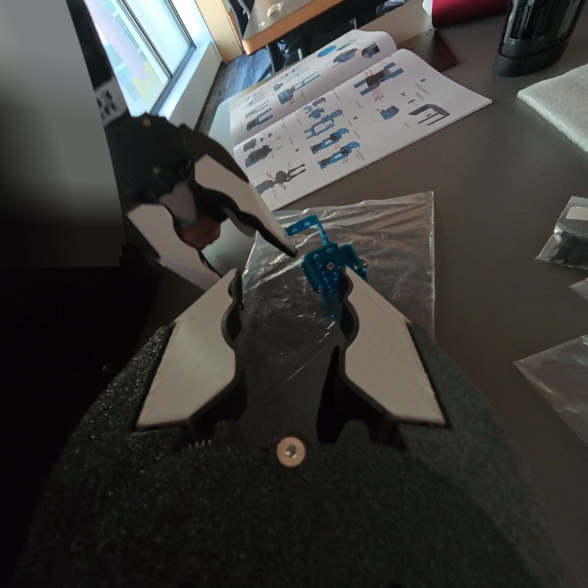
Which is further into the scene, point (45, 300) or point (367, 186)?
[A] point (367, 186)
[B] point (45, 300)
A
What distance separates point (45, 300) from point (560, 49)?
[A] 80 cm
[B] 126 cm
[C] 198 cm
[D] 51 cm
D
Not the pixel distance, the real one: how far is point (214, 356) from point (367, 186)?
[A] 12 cm
[B] 25 cm
[C] 49 cm
B
Now find how far point (479, 423) is from point (450, 554).
[A] 5 cm
[B] 3 cm
B
From this vantage point, how far off is point (479, 423)?
[A] 13 cm
[B] 6 cm
[C] 1 cm
[D] 3 cm
B
What is the distance between the camera and point (214, 356)?
[A] 26 cm
[B] 14 cm
[C] 8 cm
[D] 47 cm
C
What's nearer the camera in this picture, point (450, 554) or point (524, 389)?
[A] point (524, 389)
[B] point (450, 554)
B
Could you estimate how far point (560, 49) is from the camera?
[A] 43 cm
[B] 13 cm
[C] 80 cm
[D] 23 cm
D
